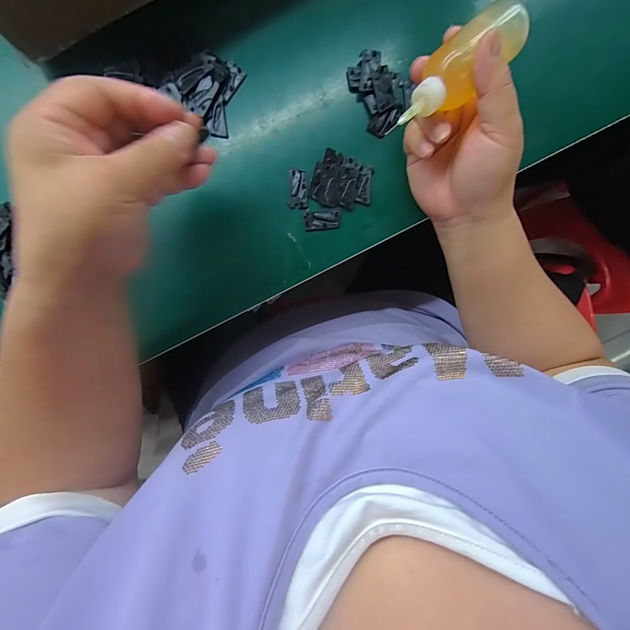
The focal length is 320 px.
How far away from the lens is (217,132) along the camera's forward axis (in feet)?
0.915

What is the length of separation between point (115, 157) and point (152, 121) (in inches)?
1.63

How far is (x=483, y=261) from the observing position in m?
0.282

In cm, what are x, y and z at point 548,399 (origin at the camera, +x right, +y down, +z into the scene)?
(15.1, 5.5, 20.5)

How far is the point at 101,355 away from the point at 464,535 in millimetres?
241

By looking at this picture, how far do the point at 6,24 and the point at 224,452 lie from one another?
33.4 centimetres

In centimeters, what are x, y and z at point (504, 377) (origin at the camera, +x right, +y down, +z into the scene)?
(12.9, 4.2, 21.5)

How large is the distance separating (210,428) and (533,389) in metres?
0.219

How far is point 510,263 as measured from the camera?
27.3cm

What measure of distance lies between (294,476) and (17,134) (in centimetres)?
22.6

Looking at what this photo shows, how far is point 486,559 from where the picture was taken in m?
0.150

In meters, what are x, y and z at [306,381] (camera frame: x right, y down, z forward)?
(-0.007, 0.054, 0.257)

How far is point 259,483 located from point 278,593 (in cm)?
4.9

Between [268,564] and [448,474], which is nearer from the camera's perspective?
[268,564]

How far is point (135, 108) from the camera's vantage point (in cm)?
18.1

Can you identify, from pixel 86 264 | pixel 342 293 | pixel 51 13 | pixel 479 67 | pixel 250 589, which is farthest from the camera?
pixel 342 293

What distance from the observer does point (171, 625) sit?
13.5 cm

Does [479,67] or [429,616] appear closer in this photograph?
[429,616]

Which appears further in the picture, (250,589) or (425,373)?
(425,373)

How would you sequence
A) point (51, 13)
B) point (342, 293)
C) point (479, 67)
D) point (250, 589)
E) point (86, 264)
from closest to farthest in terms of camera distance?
point (250, 589) → point (86, 264) → point (479, 67) → point (51, 13) → point (342, 293)

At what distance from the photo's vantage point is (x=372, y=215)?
0.971 ft

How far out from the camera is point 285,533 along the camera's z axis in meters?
0.159

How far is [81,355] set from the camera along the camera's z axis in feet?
0.665
